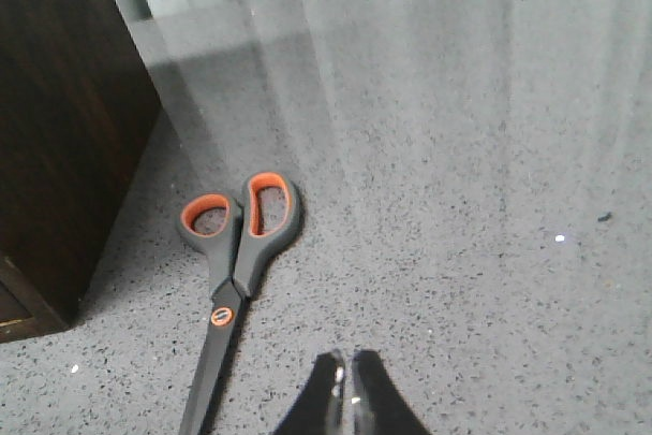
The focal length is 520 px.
Prompt: State the lateral offset of the scissors at pixel (238, 281) with respect to the gripper tips. In cm, please. Reply in plain English.
Response: 5.6 cm to the left, more or less.

